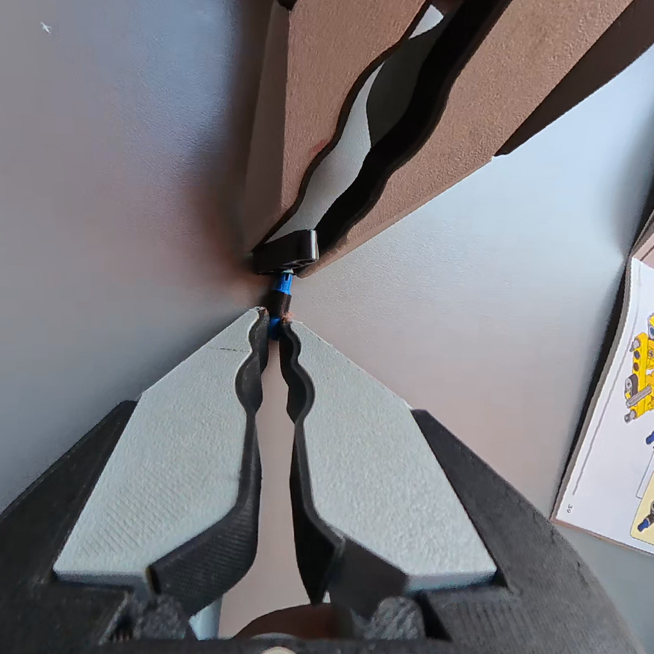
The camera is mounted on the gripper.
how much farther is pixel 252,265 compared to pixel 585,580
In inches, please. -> 3.4 inches
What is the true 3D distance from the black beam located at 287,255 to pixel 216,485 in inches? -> 3.2 inches
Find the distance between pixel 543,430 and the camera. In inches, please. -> 7.8 inches
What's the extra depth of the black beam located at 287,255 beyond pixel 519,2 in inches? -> 1.1 inches
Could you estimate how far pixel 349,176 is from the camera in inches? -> 6.7 inches
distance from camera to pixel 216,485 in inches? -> 2.9 inches
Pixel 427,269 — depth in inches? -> 7.1 inches
